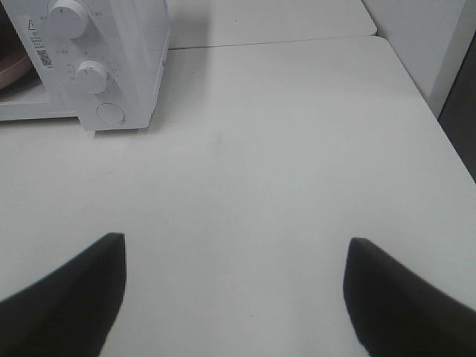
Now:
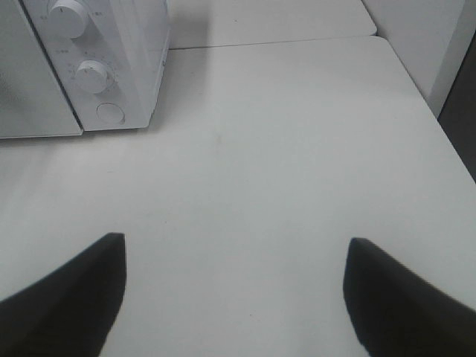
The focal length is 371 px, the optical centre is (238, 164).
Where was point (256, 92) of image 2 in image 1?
[257, 92]
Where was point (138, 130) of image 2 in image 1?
[138, 130]
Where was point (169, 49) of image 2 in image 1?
[170, 49]
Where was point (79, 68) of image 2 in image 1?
[80, 68]
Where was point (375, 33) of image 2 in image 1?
[376, 33]
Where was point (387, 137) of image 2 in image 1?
[387, 137]
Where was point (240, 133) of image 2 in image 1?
[240, 133]
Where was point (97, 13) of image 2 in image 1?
[97, 14]
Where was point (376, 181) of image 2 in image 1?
[376, 181]
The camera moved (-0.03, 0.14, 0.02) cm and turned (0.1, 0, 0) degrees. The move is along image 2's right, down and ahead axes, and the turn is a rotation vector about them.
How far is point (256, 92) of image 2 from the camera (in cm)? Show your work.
In image 1: (257, 92)
Lens distortion: small
With the camera's turn undone = (257, 92) rotated by (-0.1, 0, 0) degrees = (257, 93)
Parallax in x = 257 − 256 = 1 px, too small to triangulate
Estimated depth ≈ 59.0 cm
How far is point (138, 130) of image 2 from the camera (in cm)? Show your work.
In image 1: (138, 130)
Lens distortion: small
With the camera's turn undone = (138, 130) rotated by (-0.1, 0, 0) degrees = (138, 131)
Parallax in y = 131 − 130 = 1 px, too small to triangulate
Estimated depth ≈ 54.7 cm
